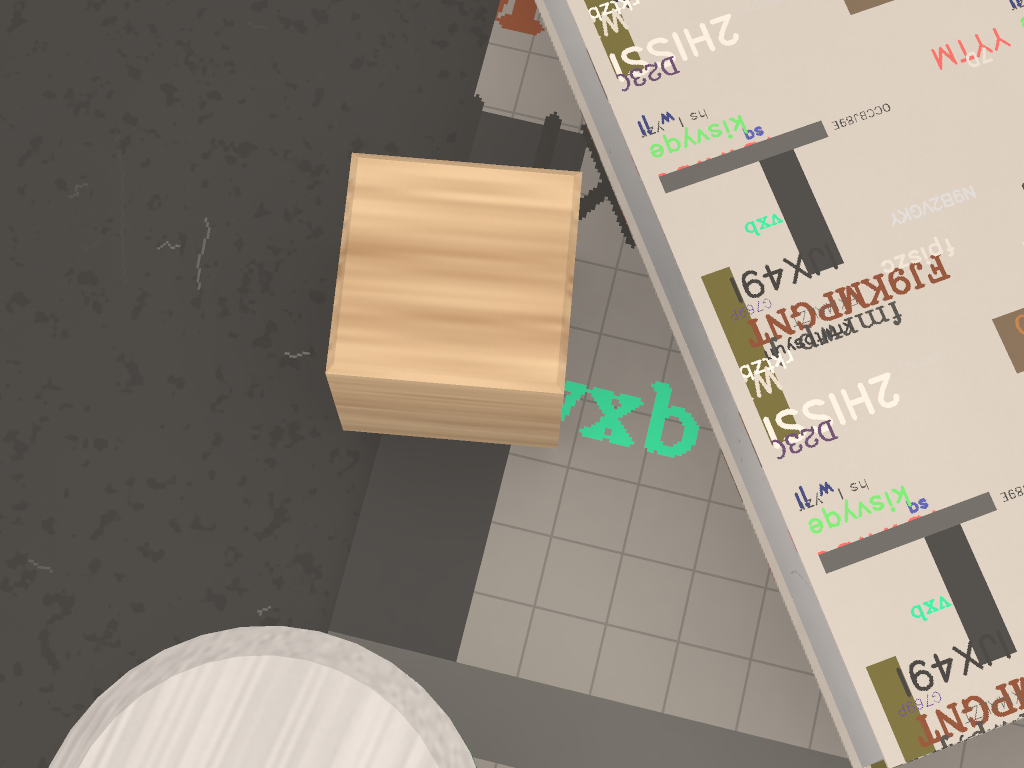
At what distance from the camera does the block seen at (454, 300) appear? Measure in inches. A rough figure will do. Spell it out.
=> thirteen inches
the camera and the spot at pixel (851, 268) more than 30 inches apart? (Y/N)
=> N
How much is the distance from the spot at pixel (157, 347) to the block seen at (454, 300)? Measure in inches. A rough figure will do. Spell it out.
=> three inches
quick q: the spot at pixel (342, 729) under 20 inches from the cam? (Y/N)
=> Y
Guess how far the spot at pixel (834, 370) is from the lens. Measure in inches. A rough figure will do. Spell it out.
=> thirteen inches
